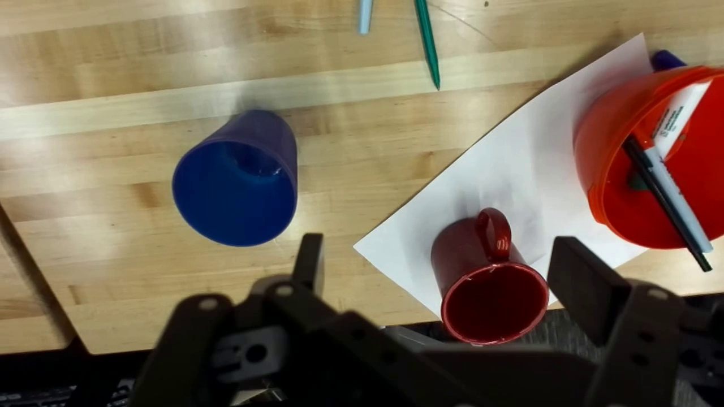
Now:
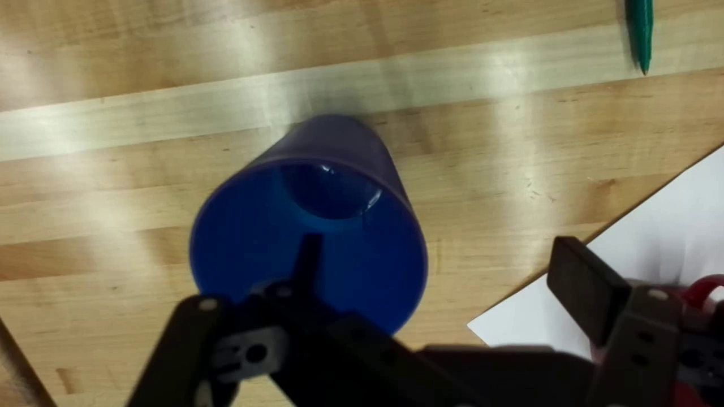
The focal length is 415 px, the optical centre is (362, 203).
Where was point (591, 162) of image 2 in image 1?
[417, 141]
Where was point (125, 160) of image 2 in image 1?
[121, 137]
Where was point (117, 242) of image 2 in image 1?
[115, 192]
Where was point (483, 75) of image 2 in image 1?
[348, 88]
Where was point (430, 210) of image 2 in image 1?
[323, 170]
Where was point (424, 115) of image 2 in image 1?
[314, 111]
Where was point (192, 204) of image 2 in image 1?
[167, 166]
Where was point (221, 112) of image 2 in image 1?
[185, 107]
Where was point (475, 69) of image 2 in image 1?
[344, 84]
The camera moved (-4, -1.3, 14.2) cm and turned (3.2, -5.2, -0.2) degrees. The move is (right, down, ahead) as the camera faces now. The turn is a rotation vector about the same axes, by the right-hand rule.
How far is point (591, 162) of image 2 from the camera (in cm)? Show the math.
Match in image 1: (417, 141)
Lens distortion: small
Corrected for the turn = (417, 141) rotated by (-3.2, 5.2, 0.2) degrees = (456, 164)
Parallax in x = 456 - 591 = -135 px
Pixels from centre = 456 - 362 = 94 px
Depth = (focal length · move right - pixels from centre · move ahead) / parallax = (415 · (-4) - 94 · 14.2) / (-135) = (-1660 - 1334.8) / (-135) = -2994.8 / (-135) = 22.2 cm
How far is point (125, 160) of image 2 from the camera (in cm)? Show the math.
Match in image 1: (121, 137)
Lens distortion: small
Corrected for the turn = (121, 137) rotated by (-3.2, 5.2, 0.2) degrees = (171, 162)
Parallax in x = 171 - 125 = 46 px
Pixels from centre = 171 - 362 = -191 px
Depth = (focal length · move right - pixels from centre · move ahead) / parallax = (415 · (-4) - (-191) · 14.2) / 46 = (-1660 - (-2712.2)) / 46 = 1052.2 / 46 = 22.9 cm
